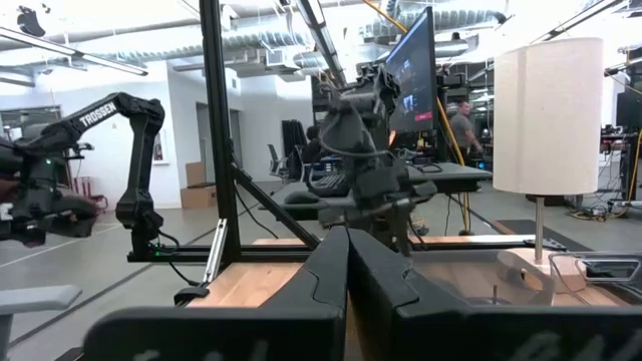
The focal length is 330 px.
Question: So to get the white cylinder to the monitor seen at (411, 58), are we moving it closer to the camera or farther from the camera?
Answer: farther

Question: To bring the white cylinder to the monitor, is the motion to the right or to the left in the image?
Answer: left

